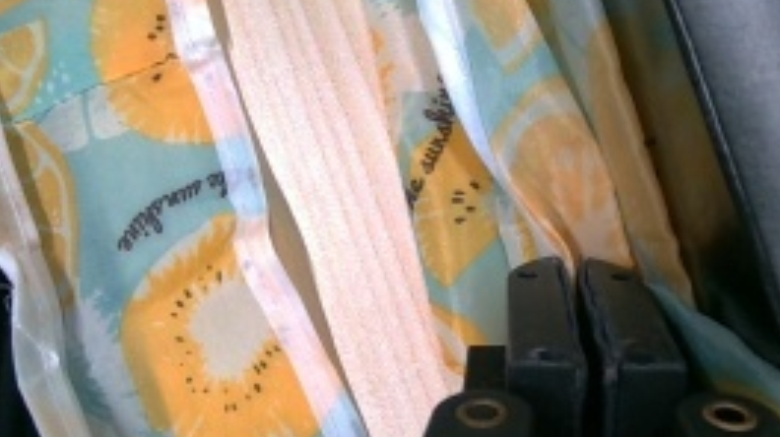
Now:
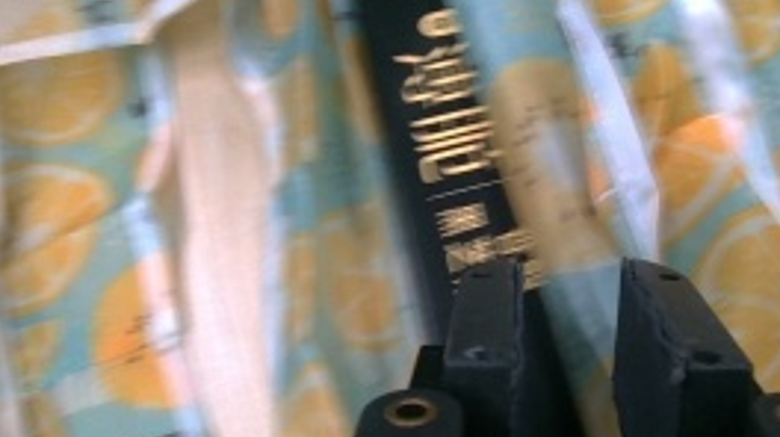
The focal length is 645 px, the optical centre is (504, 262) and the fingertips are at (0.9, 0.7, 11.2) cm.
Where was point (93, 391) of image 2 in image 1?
[105, 119]
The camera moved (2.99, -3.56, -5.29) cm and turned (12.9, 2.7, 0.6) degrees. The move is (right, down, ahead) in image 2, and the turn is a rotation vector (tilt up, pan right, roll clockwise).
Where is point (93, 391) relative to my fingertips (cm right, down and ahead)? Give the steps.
Match in image 1: (105, 119)
Lens distortion: small
Corrected for the turn = (105, 119) rotated by (-12.9, -2.7, -0.6) degrees = (71, 269)
Parallax in y = 269 - 391 = -122 px
Pixels from centre = 269 - 262 = 7 px
Depth = (focal length · move down - pixels from centre · move ahead) / parallax = (645 · (-3.56) - 7 · (-5.29)) / (-122) = (-2296.2 - (-37.03)) / (-122) = -2259.17 / (-122) = 18.5 cm
Right of the camera = (x - centre x) · depth / focal length = (93 - 504) · 18.5 / 645 = -11.8 cm
Down from the camera = (y - centre y) · depth / focal length = (391 - 262) · 18.5 / 645 = 3.7 cm
From the fingertips = (right, down, depth) - fingertips = (-11.8, 3.7, 18.5) - (0.9, 0.7, 11.2) = (-12.7, 3.0, 7.3) cm
Is that point where the fingertips would close? no
